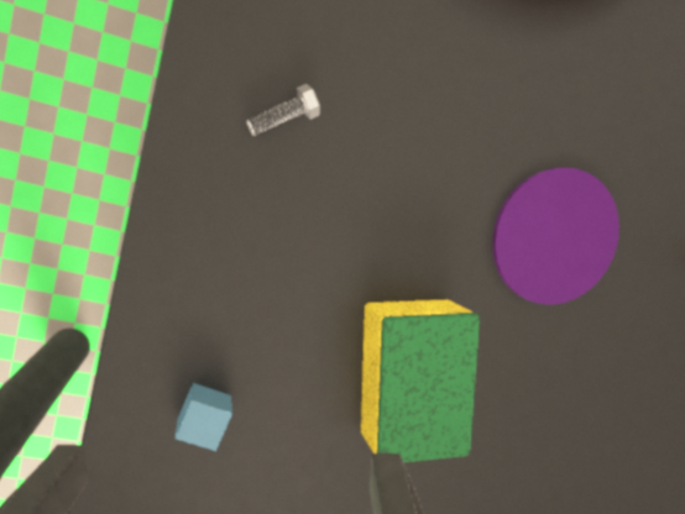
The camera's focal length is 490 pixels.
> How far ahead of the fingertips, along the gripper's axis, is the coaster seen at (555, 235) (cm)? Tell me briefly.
18.5cm forward.
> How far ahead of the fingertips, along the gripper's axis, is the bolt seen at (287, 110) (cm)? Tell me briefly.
14.7cm forward.
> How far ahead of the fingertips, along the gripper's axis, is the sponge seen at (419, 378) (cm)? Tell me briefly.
12.5cm forward.
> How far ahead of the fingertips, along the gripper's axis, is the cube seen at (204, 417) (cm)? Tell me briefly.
11.2cm forward.
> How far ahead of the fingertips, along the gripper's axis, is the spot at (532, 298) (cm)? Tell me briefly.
17.9cm forward.
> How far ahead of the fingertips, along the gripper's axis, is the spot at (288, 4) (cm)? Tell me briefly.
16.4cm forward.
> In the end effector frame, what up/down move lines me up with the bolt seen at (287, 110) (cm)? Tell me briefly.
11.4cm up in the wrist view.
